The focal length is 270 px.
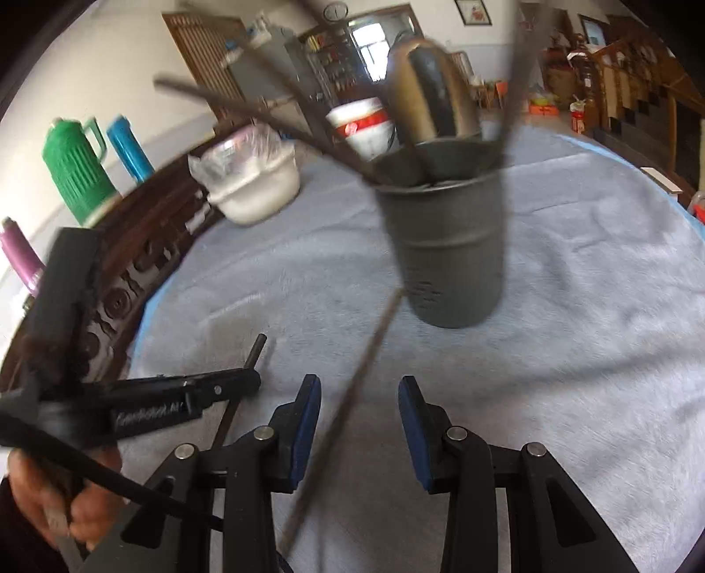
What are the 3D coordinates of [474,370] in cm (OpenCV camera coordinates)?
(6.7, 3.4, 14.1)

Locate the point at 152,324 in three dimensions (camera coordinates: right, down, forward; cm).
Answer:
(-32.3, 2.2, 33.6)

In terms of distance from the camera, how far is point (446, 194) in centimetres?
9.9

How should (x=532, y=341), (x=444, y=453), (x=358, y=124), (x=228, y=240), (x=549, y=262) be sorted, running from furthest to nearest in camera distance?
(x=228, y=240) → (x=358, y=124) → (x=549, y=262) → (x=532, y=341) → (x=444, y=453)

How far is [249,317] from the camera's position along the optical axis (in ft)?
0.820

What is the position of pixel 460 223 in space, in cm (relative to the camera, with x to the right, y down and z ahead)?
(4.5, -3.8, 10.8)

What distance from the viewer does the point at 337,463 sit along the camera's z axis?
0.132 metres

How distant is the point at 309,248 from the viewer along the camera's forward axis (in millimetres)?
295

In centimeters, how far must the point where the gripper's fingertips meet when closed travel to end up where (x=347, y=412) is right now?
3.3

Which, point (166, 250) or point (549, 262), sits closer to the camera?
point (549, 262)

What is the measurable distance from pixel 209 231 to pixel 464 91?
1.891ft

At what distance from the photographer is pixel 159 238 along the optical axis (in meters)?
0.436

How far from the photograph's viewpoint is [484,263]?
12.6cm

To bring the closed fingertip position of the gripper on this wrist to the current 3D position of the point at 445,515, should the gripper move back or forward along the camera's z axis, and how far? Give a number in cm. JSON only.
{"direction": "back", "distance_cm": 3.3}

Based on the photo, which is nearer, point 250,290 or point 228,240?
point 250,290

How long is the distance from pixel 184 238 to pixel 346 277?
18.82 inches

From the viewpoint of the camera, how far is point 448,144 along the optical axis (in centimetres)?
13.2

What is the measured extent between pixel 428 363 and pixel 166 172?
63.9 cm

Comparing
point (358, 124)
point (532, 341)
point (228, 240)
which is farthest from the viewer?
point (228, 240)

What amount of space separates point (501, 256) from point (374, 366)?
0.100 metres

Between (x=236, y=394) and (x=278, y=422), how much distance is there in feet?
0.273

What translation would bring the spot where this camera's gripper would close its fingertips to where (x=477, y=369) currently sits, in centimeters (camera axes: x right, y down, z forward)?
(6.7, -0.3, 1.2)

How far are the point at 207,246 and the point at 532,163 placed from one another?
0.562 metres

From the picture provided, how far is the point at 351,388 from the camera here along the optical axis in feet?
0.531

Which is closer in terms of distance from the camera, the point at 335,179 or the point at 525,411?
the point at 525,411

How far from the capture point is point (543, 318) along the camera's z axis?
0.143 metres

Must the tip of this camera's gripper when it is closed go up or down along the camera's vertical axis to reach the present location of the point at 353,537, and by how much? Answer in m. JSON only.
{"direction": "down", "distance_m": 0.078}
